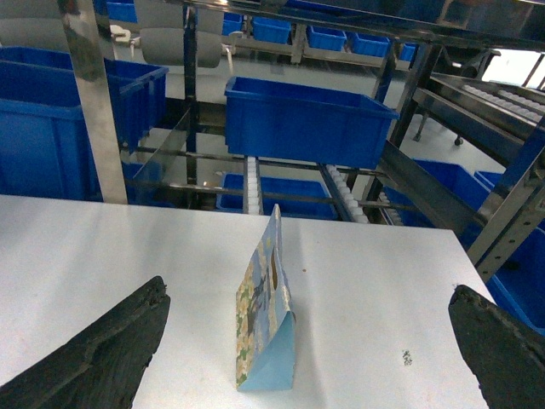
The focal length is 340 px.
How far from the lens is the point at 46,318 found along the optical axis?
37.3 cm

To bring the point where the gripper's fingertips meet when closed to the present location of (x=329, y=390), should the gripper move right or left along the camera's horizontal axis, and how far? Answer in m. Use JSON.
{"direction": "right", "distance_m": 0.044}

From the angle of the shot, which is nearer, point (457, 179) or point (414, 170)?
point (414, 170)

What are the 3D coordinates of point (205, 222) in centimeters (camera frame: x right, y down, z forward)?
(-11.1, 1.7, 51.8)

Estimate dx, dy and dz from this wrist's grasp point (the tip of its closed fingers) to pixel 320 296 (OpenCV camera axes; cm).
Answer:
(4.5, 8.8, 34.3)

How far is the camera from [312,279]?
465mm

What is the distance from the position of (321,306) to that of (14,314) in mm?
348

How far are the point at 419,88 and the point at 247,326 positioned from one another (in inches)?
40.49

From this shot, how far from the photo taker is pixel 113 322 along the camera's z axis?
77mm

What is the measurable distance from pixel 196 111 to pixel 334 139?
0.514m

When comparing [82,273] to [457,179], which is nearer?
[82,273]

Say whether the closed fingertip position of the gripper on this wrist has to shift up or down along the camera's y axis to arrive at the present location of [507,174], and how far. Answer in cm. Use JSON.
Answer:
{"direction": "up", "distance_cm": 8.8}

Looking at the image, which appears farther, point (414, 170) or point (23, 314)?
point (414, 170)

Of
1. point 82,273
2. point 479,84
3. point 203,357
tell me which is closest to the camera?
point 203,357

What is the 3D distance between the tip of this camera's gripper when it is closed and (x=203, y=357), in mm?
304

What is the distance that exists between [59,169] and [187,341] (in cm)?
38.0

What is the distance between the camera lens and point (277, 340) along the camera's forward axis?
278 mm

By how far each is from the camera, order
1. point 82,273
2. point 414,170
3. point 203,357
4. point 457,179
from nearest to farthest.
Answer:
point 203,357
point 82,273
point 414,170
point 457,179

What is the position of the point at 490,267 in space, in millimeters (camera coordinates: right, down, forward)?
(455, 121, 726)

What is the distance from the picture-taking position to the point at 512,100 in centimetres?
115.9

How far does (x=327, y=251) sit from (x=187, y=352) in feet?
0.791

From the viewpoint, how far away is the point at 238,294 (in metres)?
0.415

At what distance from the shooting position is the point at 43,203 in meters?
0.498

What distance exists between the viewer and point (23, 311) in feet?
1.232

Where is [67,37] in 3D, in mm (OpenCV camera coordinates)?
(-236, -195, 379)

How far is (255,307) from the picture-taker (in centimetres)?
35.1

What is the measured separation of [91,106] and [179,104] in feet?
2.453
